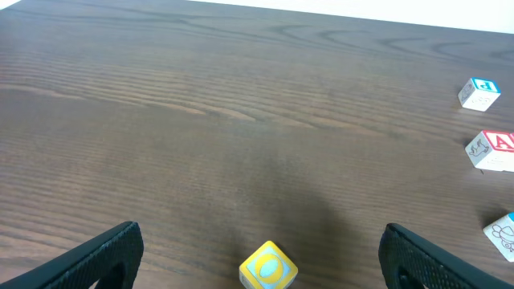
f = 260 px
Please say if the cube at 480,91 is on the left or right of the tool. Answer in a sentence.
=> Relative to my fingers, the cube at 480,91 is on my right.
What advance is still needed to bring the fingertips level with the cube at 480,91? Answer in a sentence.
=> Counting only the direction the gripper points, the cube at 480,91 is ahead of the jaw tips by 262 mm.
